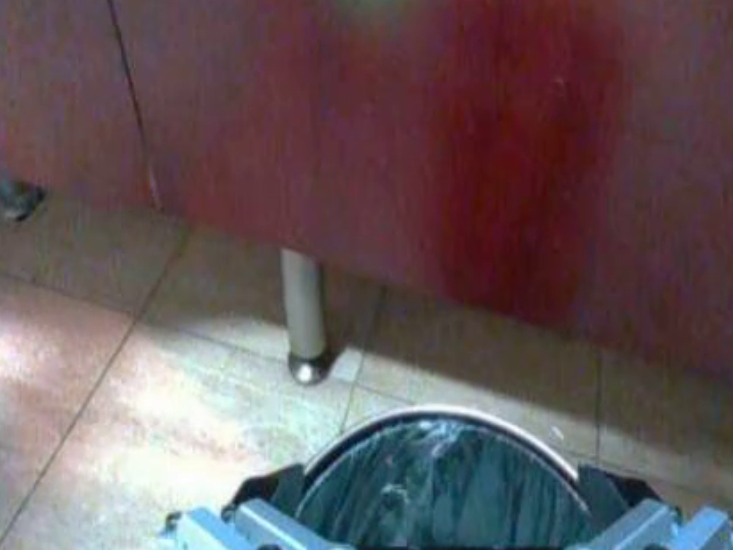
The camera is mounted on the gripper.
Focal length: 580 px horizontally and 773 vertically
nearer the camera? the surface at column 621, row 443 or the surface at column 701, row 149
the surface at column 701, row 149
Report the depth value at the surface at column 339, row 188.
53.1 cm
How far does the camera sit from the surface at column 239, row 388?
74.4 cm
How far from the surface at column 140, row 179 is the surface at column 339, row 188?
21.1 cm
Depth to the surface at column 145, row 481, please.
67.6 cm
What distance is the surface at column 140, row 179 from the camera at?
59.6 cm
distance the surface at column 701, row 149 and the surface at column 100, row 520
64.9 cm
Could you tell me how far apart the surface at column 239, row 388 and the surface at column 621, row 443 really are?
48.4 cm
